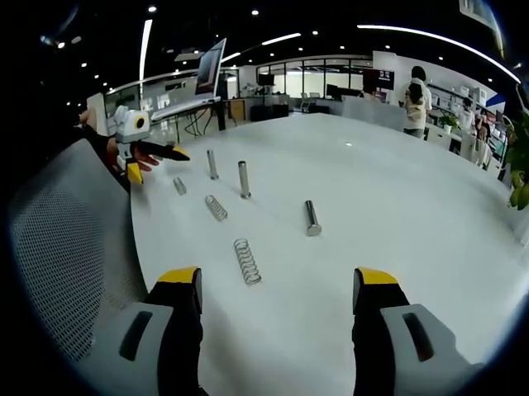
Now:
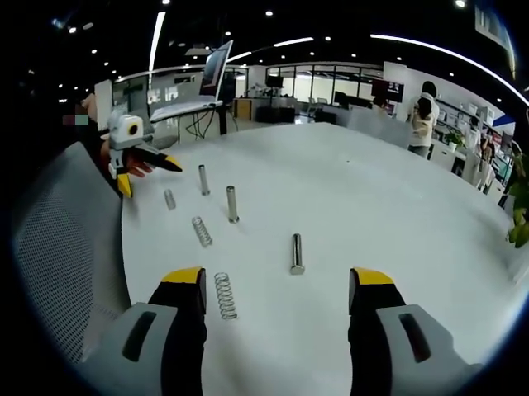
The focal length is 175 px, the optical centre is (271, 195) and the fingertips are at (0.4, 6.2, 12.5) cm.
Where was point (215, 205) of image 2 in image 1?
[225, 187]
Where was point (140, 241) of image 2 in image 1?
[153, 225]
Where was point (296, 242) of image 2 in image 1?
[308, 207]
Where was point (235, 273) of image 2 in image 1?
[253, 241]
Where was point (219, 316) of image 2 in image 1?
[242, 282]
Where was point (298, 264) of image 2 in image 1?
[315, 224]
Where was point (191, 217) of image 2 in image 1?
[203, 196]
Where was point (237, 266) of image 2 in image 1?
[254, 235]
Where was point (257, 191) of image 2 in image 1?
[264, 172]
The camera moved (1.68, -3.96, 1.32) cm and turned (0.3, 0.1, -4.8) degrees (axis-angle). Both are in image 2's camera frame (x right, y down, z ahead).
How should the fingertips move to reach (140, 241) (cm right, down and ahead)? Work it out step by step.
Same point in image 1: (153, 225)
Lens distortion: too large to triangulate
Depth by eye: about 21.2 cm
Right of the camera: about -20.4 cm
Down from the camera: about 7.3 cm
Offset = (right, down, depth) - fingertips = (-20.4, 7.3, 21.2) - (0.4, 6.2, 12.5) = (-20.8, 1.1, 8.7) cm
Is that point where the fingertips would close? no
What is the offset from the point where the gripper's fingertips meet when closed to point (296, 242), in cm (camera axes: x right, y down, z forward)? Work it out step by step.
Same point in image 1: (308, 207)
Lens distortion: small
With the camera's turn undone = (308, 207) rotated by (-0.3, -0.1, 4.8) degrees = (307, 211)
Shift in y = 211 - 242 = -31 px
Pixels from centre = 211 - 195 = 16 px
Depth = (focal length * move down - pixels from centre * move ahead) / shift = (175 * (-3.96) - 16 * 1.32) / (-31) = (-693 - 21.12) / (-31) = -714.12 / (-31) = 23.0 cm
Right of the camera: about 3.4 cm
Down from the camera: about 6.4 cm
Offset = (right, down, depth) - fingertips = (3.4, 6.4, 23.0) - (0.4, 6.2, 12.5) = (3.0, 0.2, 10.5) cm
Is that point where the fingertips would close? no
